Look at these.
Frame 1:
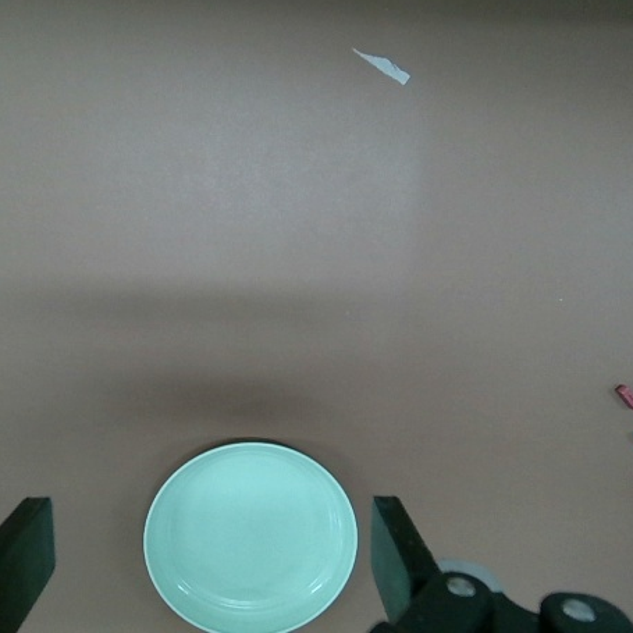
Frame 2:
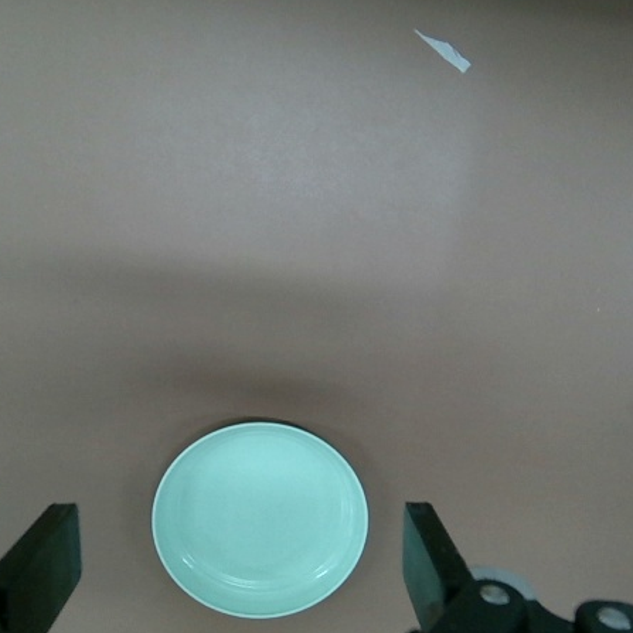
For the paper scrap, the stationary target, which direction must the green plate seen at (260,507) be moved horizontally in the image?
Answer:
Right
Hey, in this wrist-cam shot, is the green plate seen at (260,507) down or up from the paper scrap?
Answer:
Down
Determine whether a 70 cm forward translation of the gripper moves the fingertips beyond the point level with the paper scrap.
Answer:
Yes
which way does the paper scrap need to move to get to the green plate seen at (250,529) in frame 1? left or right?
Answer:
Left
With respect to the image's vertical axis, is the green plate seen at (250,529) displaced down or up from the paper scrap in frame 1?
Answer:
Down
